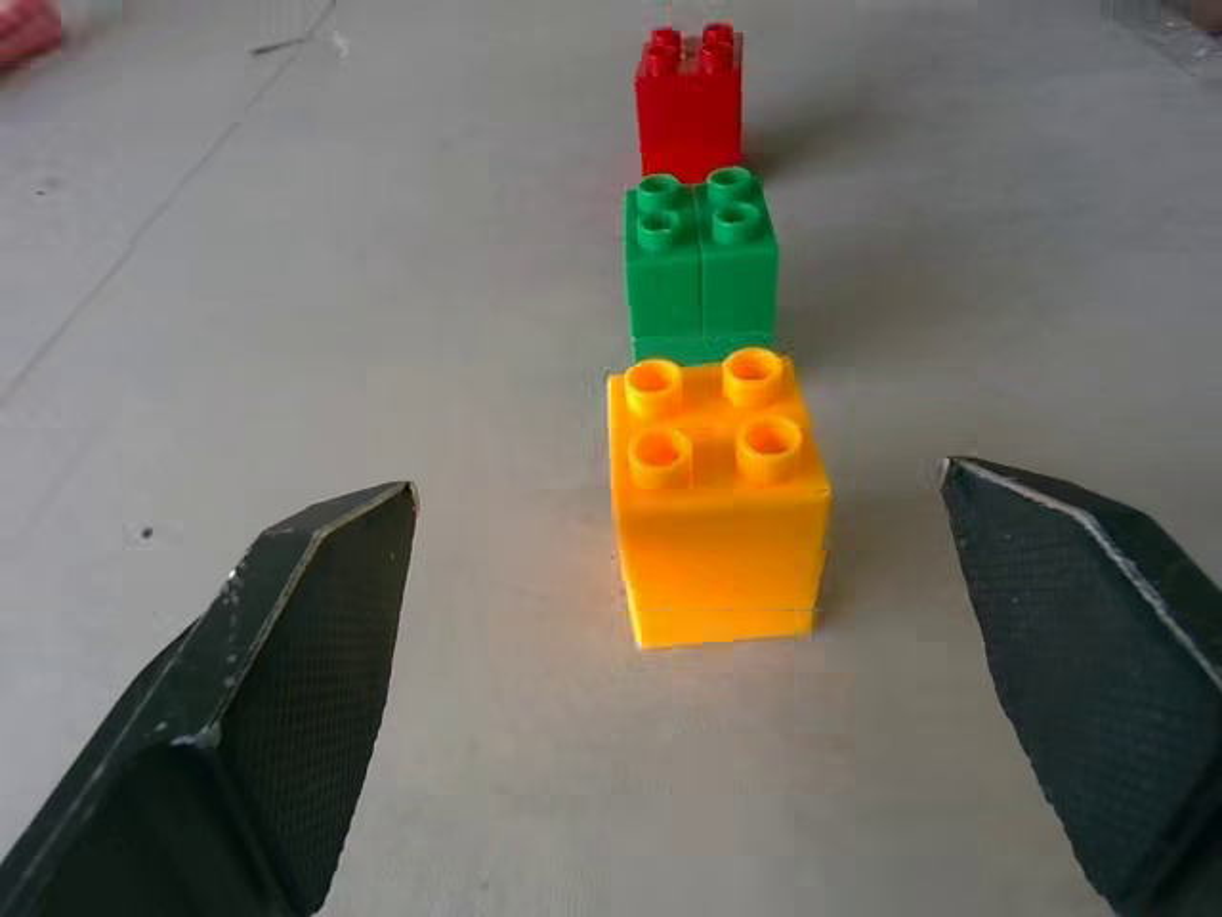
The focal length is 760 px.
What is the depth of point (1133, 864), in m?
0.06
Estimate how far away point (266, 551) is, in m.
0.07
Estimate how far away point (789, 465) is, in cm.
10.4
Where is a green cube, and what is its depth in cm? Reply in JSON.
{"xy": [659, 209], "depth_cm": 16.2}
